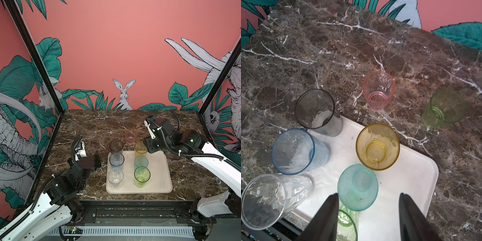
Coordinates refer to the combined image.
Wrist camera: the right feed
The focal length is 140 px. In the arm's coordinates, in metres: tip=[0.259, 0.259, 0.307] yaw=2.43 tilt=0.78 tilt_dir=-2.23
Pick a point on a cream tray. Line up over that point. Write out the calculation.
Cream tray: pixel (410, 173)
Spot straight below the gripper: (371, 182)
Error right in the image ≈ 0.105 m
Error up in the image ≈ 0.013 m
Image right, in the arm's axes = (cos(yaw), sin(yaw)) = (cos(2.43), sin(2.43)) = (-0.757, 0.653)
Image up, in the arm's axes = (-sin(yaw), cos(yaw)) = (-0.653, -0.757)
Move = error right × image right + error up × image up = 0.105 × (-0.757, 0.653) + 0.013 × (-0.653, -0.757) = (-0.088, 0.059) m
Target = tip + move = (0.259, 0.259) + (-0.088, 0.059) = (0.171, 0.318) m
Distance to move = √((-0.088)² + 0.059²) = 0.106 m
Already lined up (within 0.02 m)? 0.106 ≥ 0.02, so no
